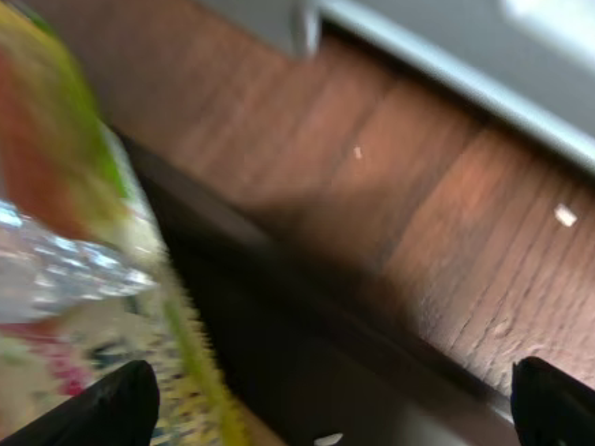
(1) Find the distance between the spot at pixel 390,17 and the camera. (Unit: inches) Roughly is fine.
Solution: 4 inches
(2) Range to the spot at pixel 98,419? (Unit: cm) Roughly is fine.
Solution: 8 centimeters
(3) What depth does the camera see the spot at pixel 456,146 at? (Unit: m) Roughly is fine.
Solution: 0.13 meters
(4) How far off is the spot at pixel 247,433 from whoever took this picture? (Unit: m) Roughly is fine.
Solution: 0.12 meters
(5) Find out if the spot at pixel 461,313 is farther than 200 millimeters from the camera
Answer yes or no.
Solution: no
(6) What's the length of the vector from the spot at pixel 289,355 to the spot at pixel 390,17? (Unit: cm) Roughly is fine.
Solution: 9 centimeters
